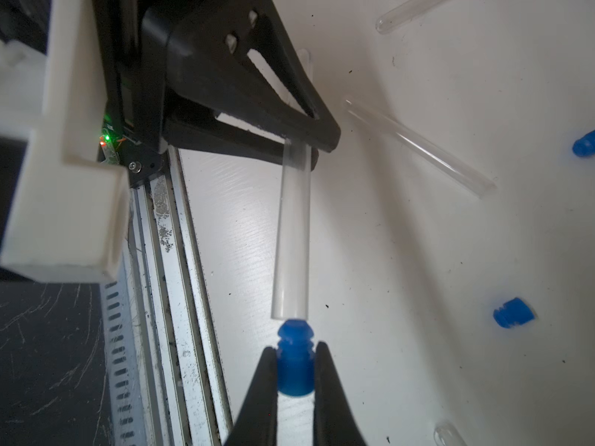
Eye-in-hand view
Input: If crop_x is updated from the blue stopper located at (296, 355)'s center x to the tube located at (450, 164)'s center x, does the crop move toward the right or left?
Output: right
Input: In a selfie-style mirrored version of this photo, is the tube on the right side?
Output: no
Input: With y measured downward from the top of the image, whose center has the higher y number, the tube or the blue stopper?
Output: the blue stopper
